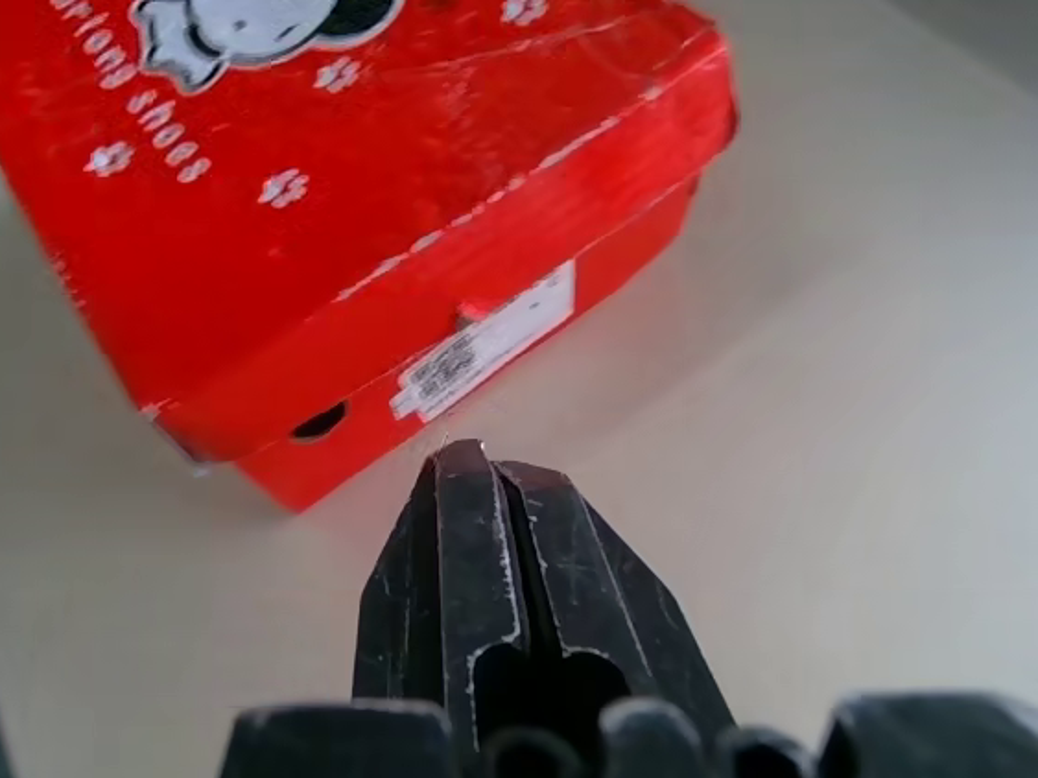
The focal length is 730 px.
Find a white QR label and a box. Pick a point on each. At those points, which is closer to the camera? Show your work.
White QR label: pixel (458, 367), depth ≈ 18.8 cm
Box: pixel (310, 212), depth ≈ 15.1 cm
Compare the depths: 15.1 < 18.8
Closer to the camera: box
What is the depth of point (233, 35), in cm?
17.4
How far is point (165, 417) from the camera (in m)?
0.14
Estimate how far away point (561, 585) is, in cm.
6.8
